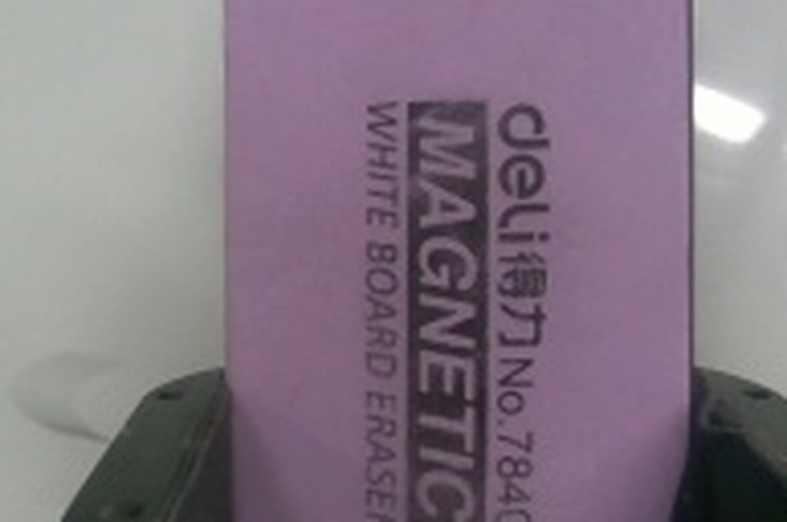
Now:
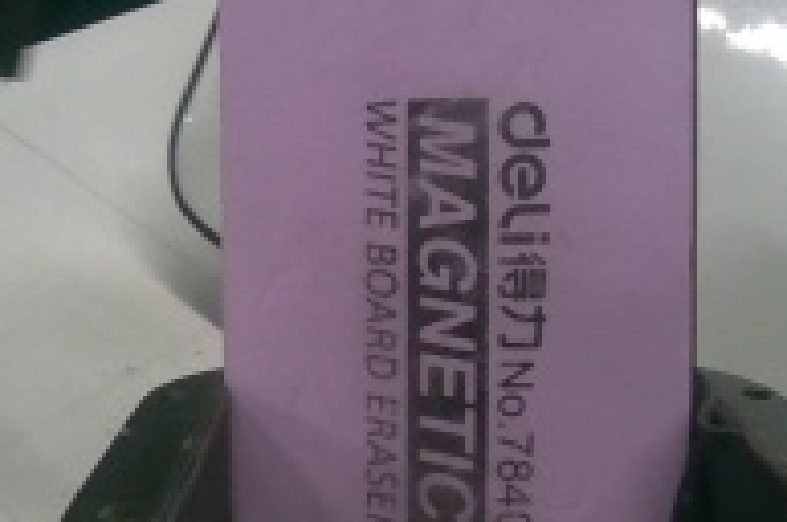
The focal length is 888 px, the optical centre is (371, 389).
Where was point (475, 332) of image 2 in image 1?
moved
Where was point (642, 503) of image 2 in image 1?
moved
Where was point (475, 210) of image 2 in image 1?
moved
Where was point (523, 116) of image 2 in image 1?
moved
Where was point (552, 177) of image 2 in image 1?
moved
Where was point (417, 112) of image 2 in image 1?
moved
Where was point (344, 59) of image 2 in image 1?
moved
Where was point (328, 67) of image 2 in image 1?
moved
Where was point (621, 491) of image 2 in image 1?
moved
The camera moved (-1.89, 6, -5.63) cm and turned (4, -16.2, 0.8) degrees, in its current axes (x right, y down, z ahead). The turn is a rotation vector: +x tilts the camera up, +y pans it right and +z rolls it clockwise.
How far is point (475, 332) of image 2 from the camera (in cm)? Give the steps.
Match in image 1: it moved, so can't triangulate
Estimated depth ≈ 8.5 cm
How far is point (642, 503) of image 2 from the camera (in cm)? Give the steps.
Match in image 1: it moved, so can't triangulate
Estimated depth ≈ 8.6 cm
